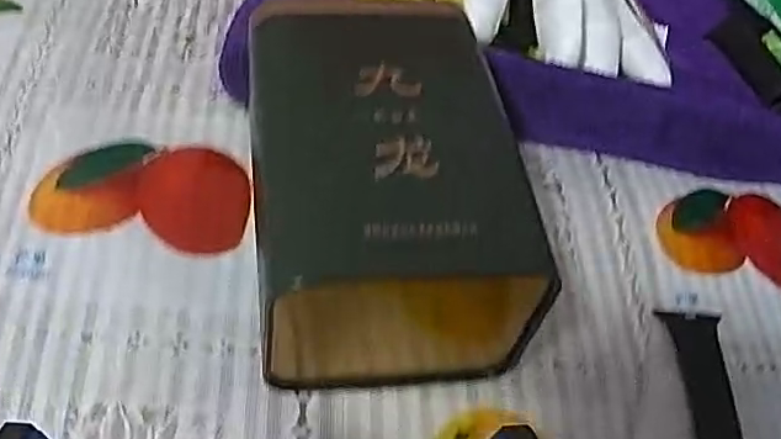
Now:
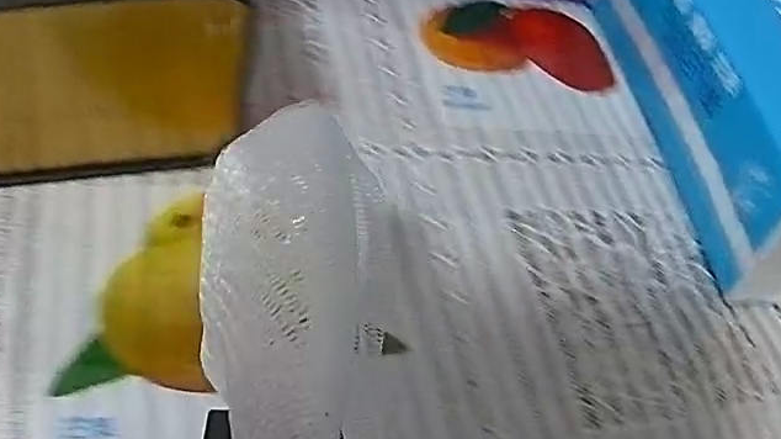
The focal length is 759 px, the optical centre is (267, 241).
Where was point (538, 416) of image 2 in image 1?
out of view
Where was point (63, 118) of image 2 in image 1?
[367, 351]
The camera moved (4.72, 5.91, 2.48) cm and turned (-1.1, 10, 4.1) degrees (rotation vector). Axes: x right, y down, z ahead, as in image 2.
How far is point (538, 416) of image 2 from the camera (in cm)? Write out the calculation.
Same point in image 1: out of view, so can't triangulate
Depth by eye: about 18.2 cm
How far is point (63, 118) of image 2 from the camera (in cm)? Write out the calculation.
Same point in image 1: (367, 351)
Lens distortion: too large to triangulate
Depth by eye: about 19.4 cm
